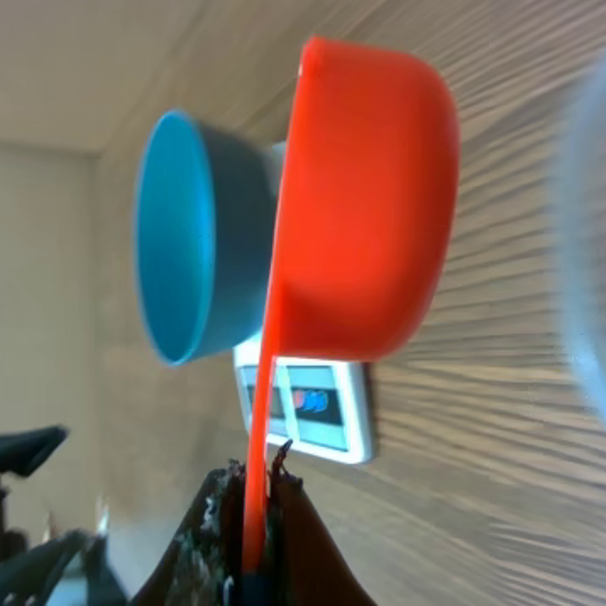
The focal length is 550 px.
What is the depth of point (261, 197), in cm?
31.8
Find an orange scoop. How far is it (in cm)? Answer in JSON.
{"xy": [368, 183], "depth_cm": 9.1}
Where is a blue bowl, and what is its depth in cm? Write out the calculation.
Pixel: (222, 251)
Opposite edges: (205, 126), (205, 354)
Size in the image = 354 - 126 = 228 px
Real size ≈ 13.4 cm
Depth = focal length * real size / size in the image = 550 * 13.4 / 228 = 32.3 cm
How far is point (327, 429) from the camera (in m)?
0.355
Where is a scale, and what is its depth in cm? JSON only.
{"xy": [319, 418], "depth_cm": 36.1}
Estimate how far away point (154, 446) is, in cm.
76.1
